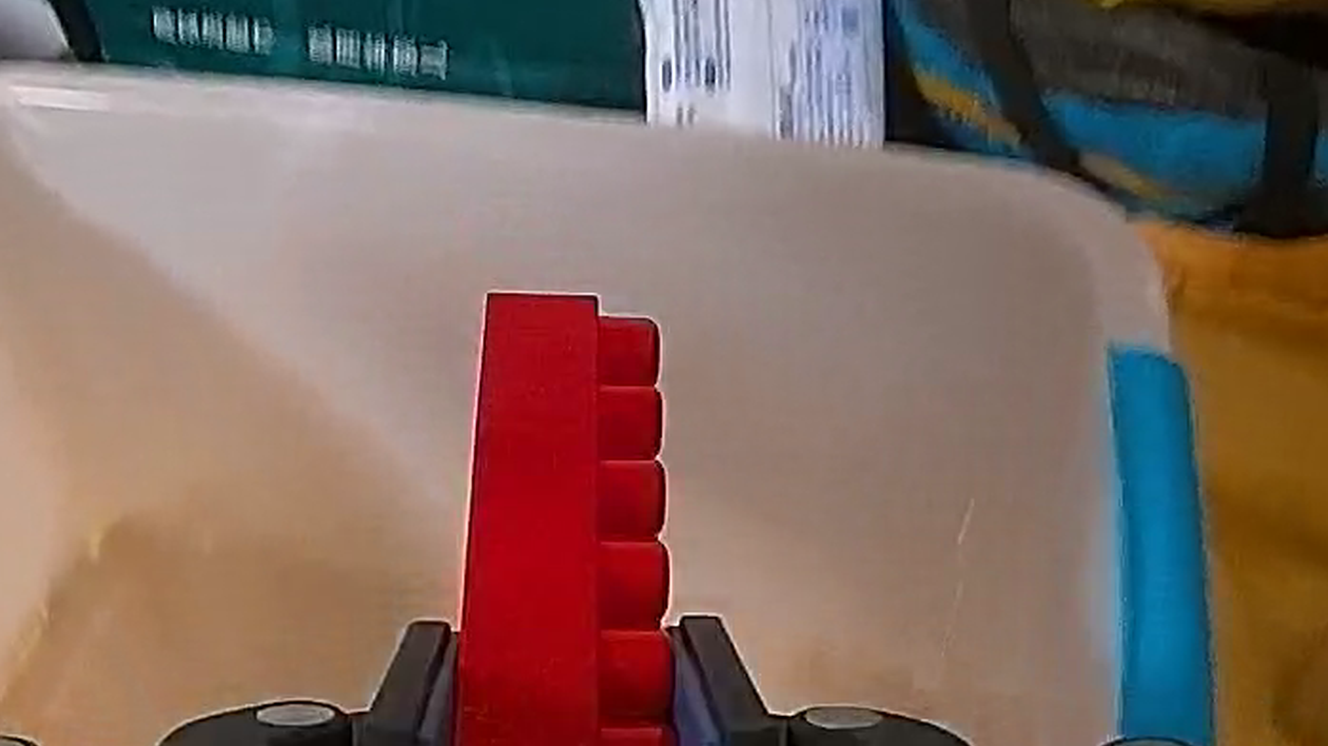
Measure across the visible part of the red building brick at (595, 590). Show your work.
Physical size ≈ 2.0 cm
Opposite edges: (463, 590), (668, 590)
Apparent size = 668 − 463 = 205 px
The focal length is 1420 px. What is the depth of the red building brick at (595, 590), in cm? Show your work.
Depth = focal length × physical size / apparent size = 1420 × 2.0 / 205 = 13.9 cm
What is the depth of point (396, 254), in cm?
30.8
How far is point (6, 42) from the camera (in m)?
0.898
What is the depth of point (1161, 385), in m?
0.213
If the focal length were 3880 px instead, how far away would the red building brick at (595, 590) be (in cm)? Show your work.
Depth = focal length × physical size / apparent size = 3880 × 2.0 / 205 = 37.9 cm
